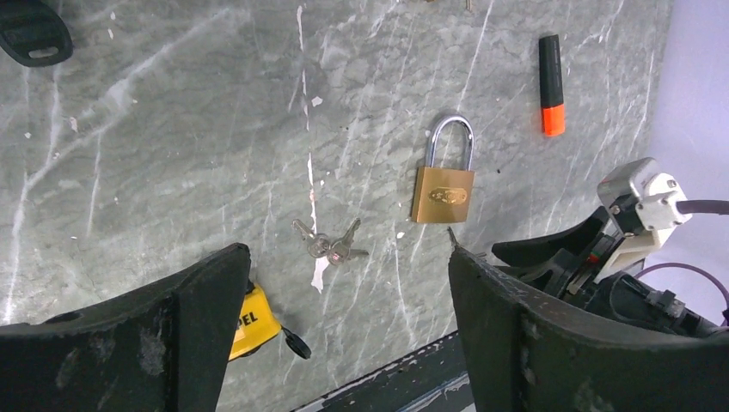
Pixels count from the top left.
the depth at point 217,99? About 9.1 inches.
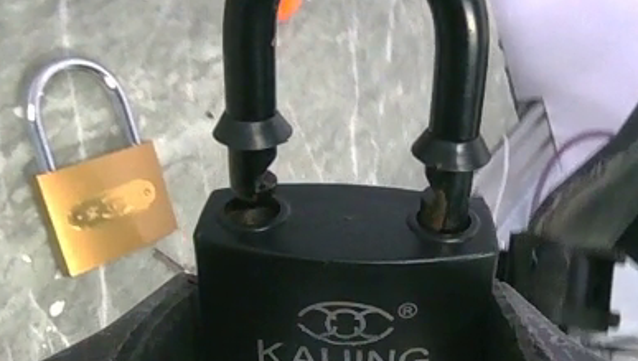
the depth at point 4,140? About 13.3 inches.
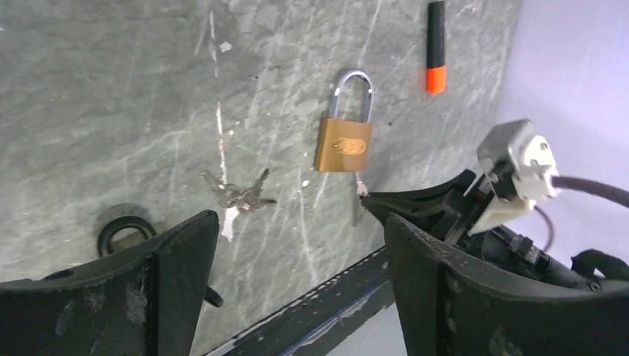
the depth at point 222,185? About 9.8 inches.
